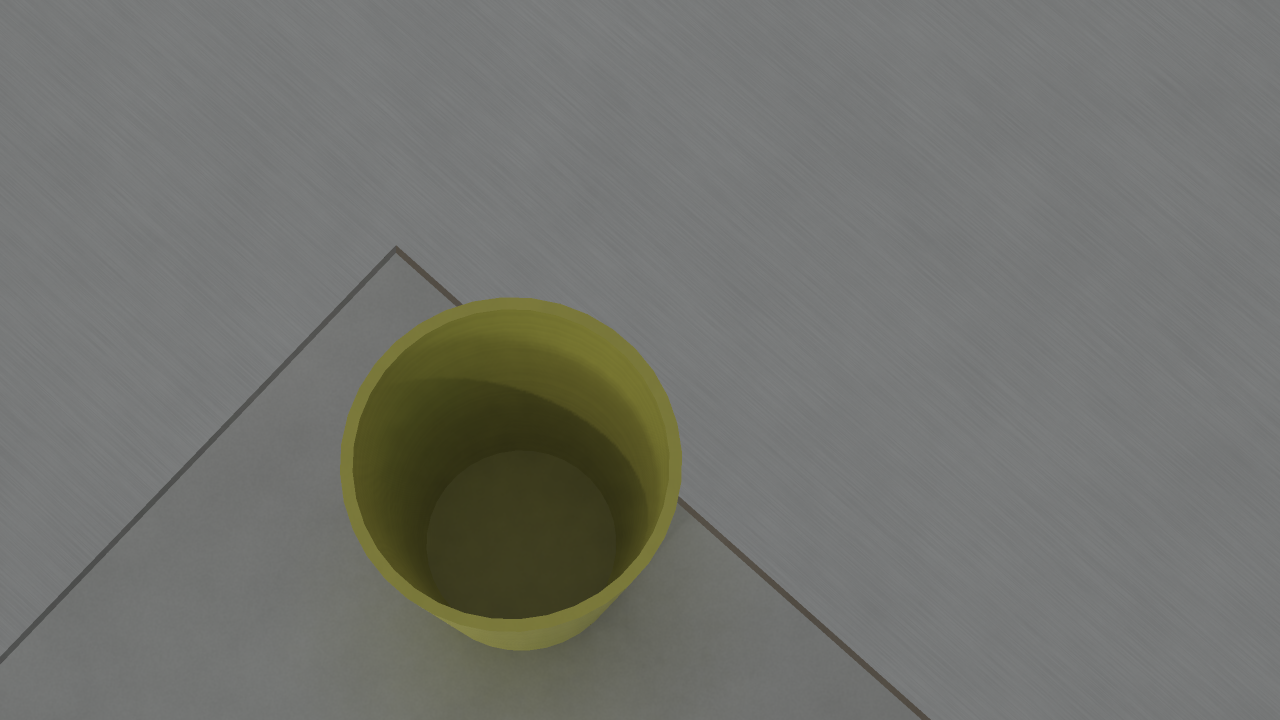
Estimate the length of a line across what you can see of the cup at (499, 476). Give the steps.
True size ≈ 8.1 cm
Edges: (398, 590), (623, 338)
Apparent size = sqrt((623 - 398)^2 + (590 - 338)^2) = 338 px
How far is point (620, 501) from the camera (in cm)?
86.0
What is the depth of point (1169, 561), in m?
1.760
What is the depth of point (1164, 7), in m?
1.835
